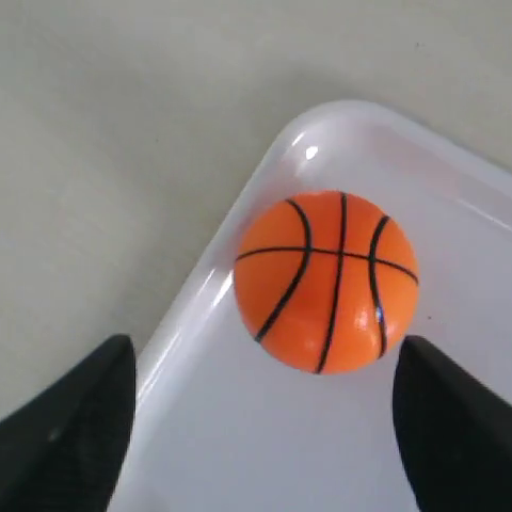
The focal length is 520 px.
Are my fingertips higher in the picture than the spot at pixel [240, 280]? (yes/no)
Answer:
No
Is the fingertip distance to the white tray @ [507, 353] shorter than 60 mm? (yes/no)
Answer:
No
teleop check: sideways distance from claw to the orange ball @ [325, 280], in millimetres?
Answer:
right 16
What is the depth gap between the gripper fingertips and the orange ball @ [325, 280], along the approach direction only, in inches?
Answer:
1.2
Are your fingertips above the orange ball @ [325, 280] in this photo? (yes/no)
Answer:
No
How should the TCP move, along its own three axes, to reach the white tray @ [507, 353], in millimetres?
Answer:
right 84, down 32, forward 57
